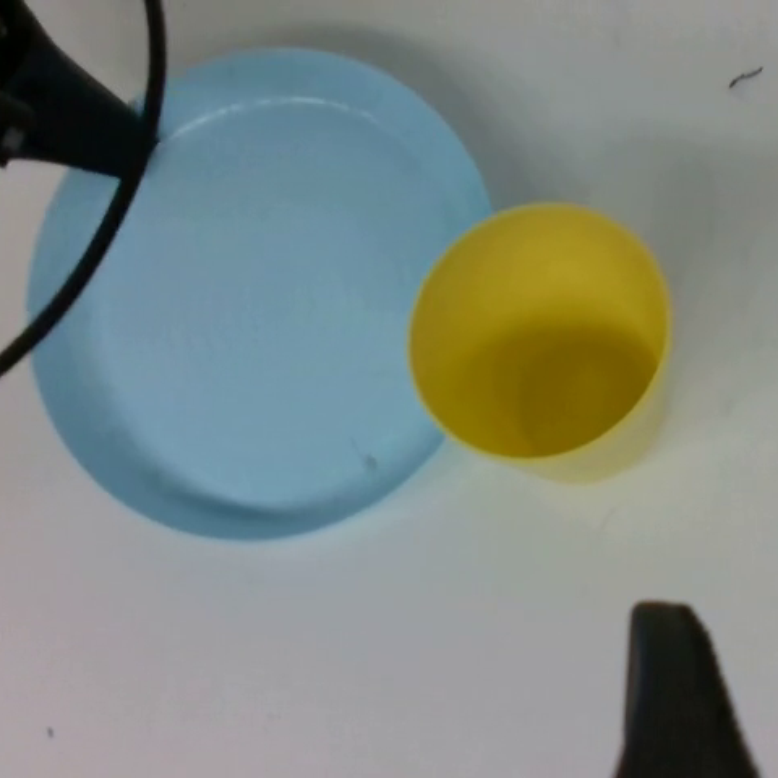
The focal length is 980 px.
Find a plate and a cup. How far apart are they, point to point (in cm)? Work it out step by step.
Plate: pixel (247, 310), depth ~ 40.7 cm
Cup: pixel (540, 339), depth ~ 35.6 cm
Difference across the image ~ 11.9 cm
Depth difference = 40.7 - 35.6 = 5.1 cm
Total distance = sqrt(difference across the image**2 + depth difference**2) = sqrt(11.9**2 + 5.1**2) = 12.9 cm
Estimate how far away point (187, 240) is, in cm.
42.4
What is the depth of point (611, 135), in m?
0.379
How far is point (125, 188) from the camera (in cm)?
43.0
